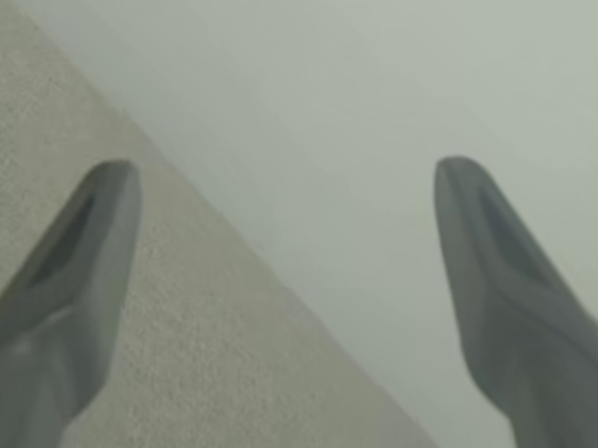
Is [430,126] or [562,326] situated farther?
[430,126]

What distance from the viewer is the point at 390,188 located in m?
0.693

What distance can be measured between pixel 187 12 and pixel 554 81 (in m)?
0.320

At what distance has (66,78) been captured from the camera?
42.4 cm

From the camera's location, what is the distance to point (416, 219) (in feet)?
2.323

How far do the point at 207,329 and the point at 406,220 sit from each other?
35.3 cm

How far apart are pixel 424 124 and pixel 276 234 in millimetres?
174

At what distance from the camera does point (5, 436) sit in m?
0.070

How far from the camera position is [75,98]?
16.56 inches

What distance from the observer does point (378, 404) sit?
55.6cm

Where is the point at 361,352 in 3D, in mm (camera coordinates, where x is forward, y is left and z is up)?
(802, -65, -132)

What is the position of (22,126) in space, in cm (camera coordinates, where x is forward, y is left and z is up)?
(35.6, 13.2, 4.7)

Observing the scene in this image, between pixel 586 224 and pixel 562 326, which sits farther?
pixel 586 224

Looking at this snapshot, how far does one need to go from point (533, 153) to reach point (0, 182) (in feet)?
1.635

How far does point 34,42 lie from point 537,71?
16.45 inches

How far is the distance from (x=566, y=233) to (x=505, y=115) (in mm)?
150

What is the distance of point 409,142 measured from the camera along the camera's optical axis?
0.666 m

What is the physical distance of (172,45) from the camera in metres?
0.605

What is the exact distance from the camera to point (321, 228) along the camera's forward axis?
28.07 inches

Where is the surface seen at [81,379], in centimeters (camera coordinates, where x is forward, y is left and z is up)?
(8.5, 2.4, -1.7)
